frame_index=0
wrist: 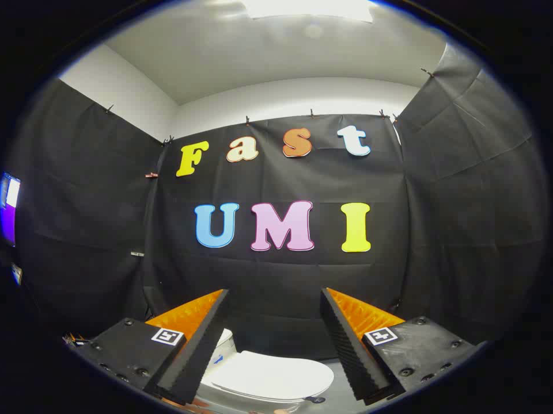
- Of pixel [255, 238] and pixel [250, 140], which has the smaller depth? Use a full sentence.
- From the camera's viewpoint, the closer of pixel [255, 238] and pixel [250, 140] is pixel [255, 238].
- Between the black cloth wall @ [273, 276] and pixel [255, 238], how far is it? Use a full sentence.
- Measured point to point, pixel [255, 238] and the black cloth wall @ [273, 276] are 258 mm apart.
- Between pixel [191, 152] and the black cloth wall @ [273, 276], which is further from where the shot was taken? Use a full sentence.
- Of the black cloth wall @ [273, 276] and pixel [191, 152], the camera is farther from pixel [191, 152].
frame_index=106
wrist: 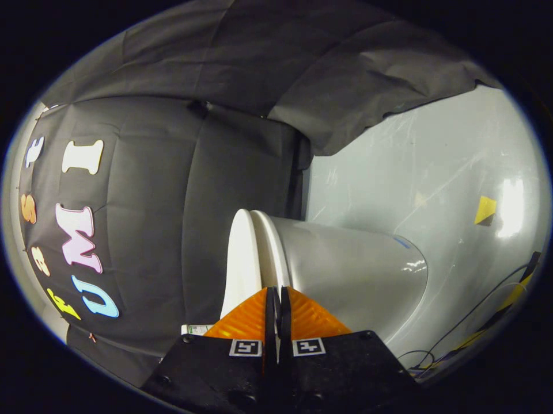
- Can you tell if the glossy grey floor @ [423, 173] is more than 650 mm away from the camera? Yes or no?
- no
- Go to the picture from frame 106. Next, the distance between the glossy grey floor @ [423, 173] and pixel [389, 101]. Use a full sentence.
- The vector from the glossy grey floor @ [423, 173] to pixel [389, 101] has a length of 251 mm.
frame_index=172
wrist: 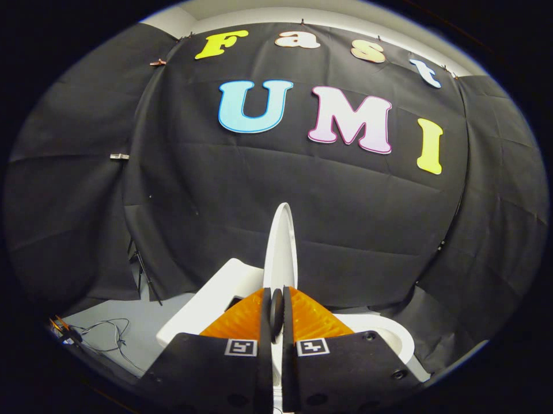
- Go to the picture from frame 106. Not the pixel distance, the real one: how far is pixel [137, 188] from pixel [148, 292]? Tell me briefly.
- As the crow flies, pixel [137, 188] to pixel [148, 292] is 511 mm.
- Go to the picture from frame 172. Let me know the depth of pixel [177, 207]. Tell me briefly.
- Pixel [177, 207] sits 798 mm from the camera.
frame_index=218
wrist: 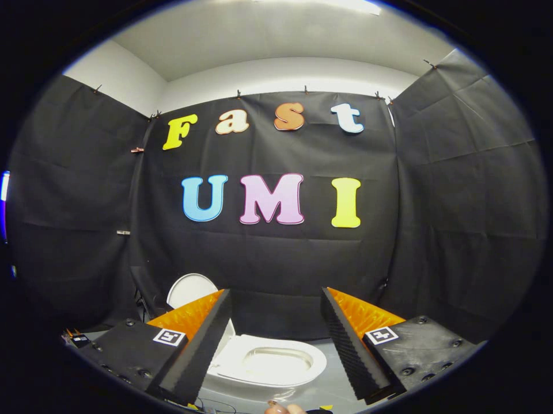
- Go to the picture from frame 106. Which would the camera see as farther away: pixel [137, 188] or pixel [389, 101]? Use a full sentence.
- Of pixel [137, 188] and pixel [389, 101], the one with the larger depth is pixel [137, 188].
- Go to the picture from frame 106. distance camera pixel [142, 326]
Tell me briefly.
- Pixel [142, 326] lies at roughly 595 mm from the camera.
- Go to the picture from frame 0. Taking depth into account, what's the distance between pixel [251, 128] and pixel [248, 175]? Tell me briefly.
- From pixel [251, 128] to pixel [248, 175] it is 494 mm.
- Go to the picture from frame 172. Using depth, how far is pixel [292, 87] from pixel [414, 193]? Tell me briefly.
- The Euclidean distance from pixel [292, 87] to pixel [414, 193] measures 726 mm.
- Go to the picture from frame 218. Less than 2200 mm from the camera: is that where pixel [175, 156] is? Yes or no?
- yes
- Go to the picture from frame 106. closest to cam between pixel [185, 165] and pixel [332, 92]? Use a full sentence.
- Comparing pixel [185, 165] with pixel [332, 92], the nearer to the camera is pixel [332, 92].
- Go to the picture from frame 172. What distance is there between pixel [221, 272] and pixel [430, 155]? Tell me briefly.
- The 3D distance between pixel [221, 272] and pixel [430, 155] comes to 967 mm.
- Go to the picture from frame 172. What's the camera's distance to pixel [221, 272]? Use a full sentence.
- The estimated depth of pixel [221, 272] from the camera is 397 mm.
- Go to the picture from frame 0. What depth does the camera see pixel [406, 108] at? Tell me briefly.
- Along the camera's viewing axis, pixel [406, 108] is 917 mm out.
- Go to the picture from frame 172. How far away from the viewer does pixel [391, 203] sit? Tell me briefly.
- The scene depth at pixel [391, 203] is 671 mm.
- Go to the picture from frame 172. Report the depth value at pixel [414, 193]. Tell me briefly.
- Measured from the camera, pixel [414, 193] is 653 mm away.
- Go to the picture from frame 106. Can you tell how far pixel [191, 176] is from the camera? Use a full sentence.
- As far as I can tell, pixel [191, 176] is 620 mm from the camera.
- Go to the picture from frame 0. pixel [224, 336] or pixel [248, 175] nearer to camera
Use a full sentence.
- Checking pixel [224, 336] against pixel [248, 175], the one with less depth is pixel [224, 336].
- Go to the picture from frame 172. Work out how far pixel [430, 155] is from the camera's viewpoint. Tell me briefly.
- The camera sees pixel [430, 155] at a depth of 611 mm.
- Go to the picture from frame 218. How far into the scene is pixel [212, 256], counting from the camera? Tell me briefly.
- In camera coordinates, pixel [212, 256] has a depth of 991 mm.
